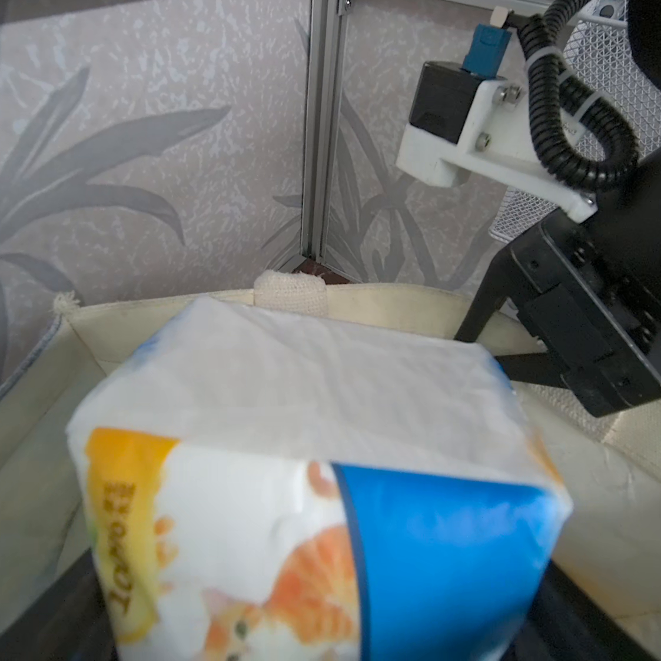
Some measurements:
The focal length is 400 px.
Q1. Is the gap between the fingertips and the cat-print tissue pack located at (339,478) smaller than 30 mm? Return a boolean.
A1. false

